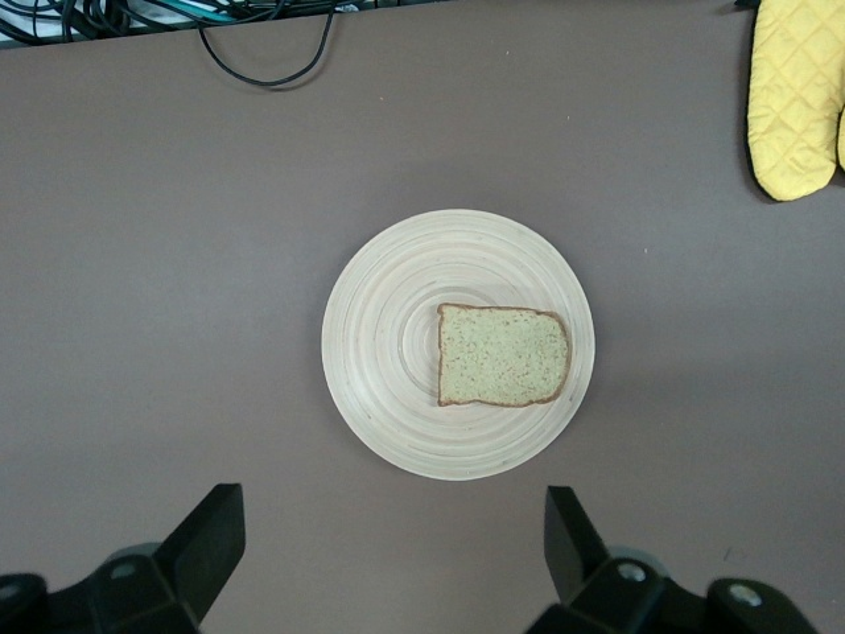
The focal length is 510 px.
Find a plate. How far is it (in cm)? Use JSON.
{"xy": [462, 256], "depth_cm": 58.1}
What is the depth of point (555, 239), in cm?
60.4
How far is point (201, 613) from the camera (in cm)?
12.9
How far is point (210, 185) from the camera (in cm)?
60.1
